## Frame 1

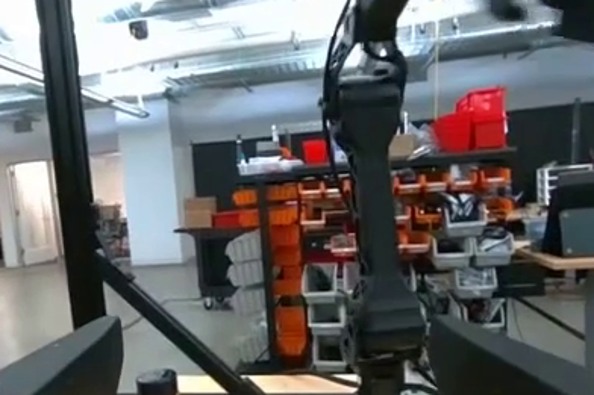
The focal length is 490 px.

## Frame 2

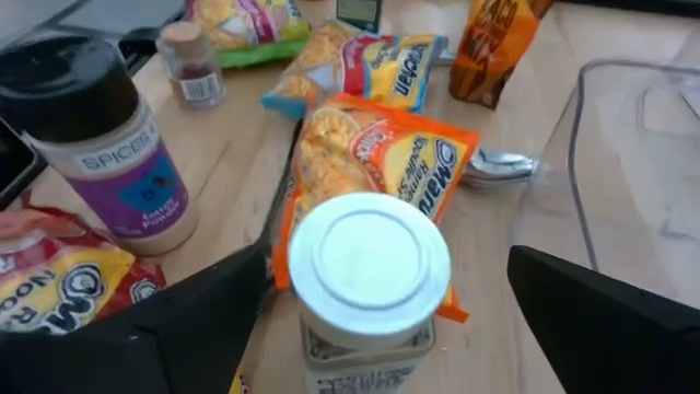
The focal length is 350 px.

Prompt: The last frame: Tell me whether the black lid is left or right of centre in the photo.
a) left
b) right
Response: a

